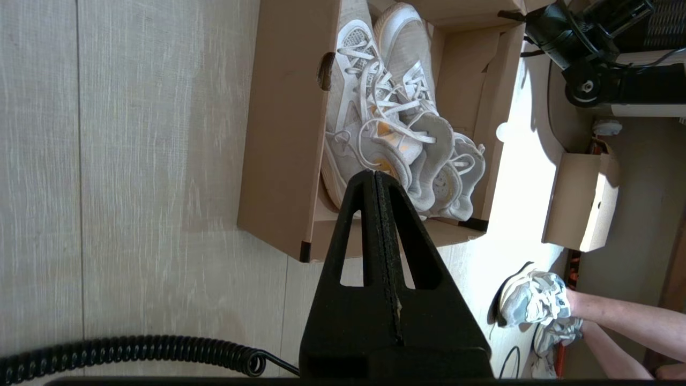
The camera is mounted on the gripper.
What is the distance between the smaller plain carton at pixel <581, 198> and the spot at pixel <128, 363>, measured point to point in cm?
105.9

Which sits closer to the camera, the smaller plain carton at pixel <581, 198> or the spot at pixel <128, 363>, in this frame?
spot at pixel <128, 363>

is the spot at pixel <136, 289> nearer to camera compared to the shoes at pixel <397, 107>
Yes.

